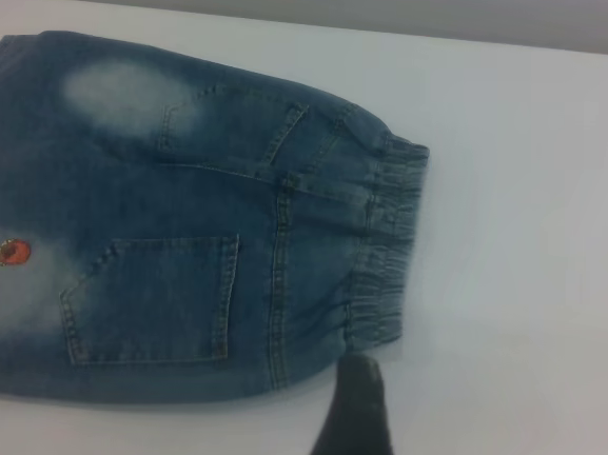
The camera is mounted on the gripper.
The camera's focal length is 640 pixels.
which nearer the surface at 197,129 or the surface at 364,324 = The surface at 364,324.
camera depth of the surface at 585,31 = 31.0 inches.
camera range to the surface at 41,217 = 22.2 inches.
